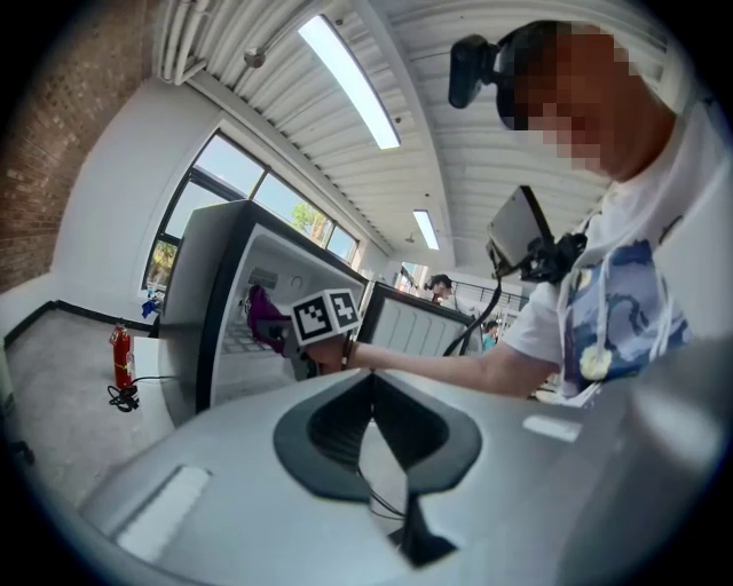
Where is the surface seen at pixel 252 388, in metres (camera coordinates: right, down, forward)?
(-0.342, 0.298, 0.411)

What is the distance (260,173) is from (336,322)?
2.88 metres

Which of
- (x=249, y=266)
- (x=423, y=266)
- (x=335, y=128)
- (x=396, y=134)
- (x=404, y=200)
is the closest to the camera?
(x=249, y=266)

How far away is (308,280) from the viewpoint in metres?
0.56

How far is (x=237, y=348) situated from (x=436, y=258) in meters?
4.29

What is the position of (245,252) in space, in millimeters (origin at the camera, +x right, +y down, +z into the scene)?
(-145, -42, 177)

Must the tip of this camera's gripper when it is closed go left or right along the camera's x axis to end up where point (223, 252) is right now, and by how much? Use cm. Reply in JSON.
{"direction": "left", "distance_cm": 16.8}

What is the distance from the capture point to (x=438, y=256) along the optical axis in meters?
4.00

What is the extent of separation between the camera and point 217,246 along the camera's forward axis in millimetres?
167

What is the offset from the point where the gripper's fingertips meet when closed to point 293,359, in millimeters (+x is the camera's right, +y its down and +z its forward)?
(-131, 66, 150)

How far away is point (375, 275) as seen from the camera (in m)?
3.94

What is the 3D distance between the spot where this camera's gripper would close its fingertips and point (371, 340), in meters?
0.38

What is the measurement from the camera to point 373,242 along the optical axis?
160.94 inches

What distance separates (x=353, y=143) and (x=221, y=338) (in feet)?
7.61

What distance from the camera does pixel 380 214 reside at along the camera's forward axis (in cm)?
322.6

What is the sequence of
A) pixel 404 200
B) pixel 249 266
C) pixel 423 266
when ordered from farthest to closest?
pixel 423 266, pixel 404 200, pixel 249 266

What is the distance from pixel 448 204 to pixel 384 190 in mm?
987

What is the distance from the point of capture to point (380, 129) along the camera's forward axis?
108.8cm

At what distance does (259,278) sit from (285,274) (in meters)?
0.09

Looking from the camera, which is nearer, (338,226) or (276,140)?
(276,140)

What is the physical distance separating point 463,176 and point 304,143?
2.06m

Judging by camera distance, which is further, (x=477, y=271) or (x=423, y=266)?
(x=423, y=266)

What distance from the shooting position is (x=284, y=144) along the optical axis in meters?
1.79

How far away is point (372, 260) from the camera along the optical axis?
420.3 cm

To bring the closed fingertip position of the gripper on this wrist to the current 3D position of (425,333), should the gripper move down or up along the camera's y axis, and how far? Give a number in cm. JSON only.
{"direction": "down", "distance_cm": 9.4}

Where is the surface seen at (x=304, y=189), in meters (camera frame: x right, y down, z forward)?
(-1.062, -1.628, 2.525)

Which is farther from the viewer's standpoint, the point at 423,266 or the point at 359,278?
the point at 423,266
